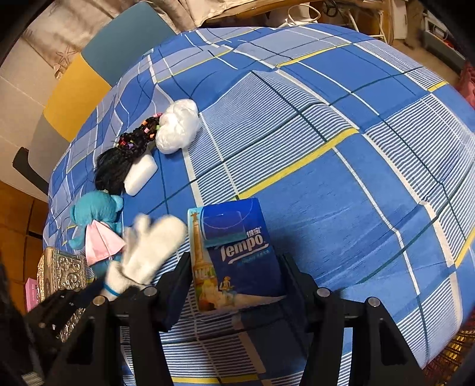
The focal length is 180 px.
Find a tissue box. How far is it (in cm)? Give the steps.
Location: (234, 264)
Opposite edges: (191, 263), (272, 248)
Apparent span = √((272 - 191)² + (263 - 248)²) = 82 px
Physical span ≈ 5.1 cm
Distance from the camera = focal length × physical span / apparent span = 180 × 5.1 / 82 = 11.2 cm
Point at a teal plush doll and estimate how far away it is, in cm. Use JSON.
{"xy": [101, 207], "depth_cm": 20.7}
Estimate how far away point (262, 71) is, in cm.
21.0
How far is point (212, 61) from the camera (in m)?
0.27
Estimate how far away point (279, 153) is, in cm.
16.1
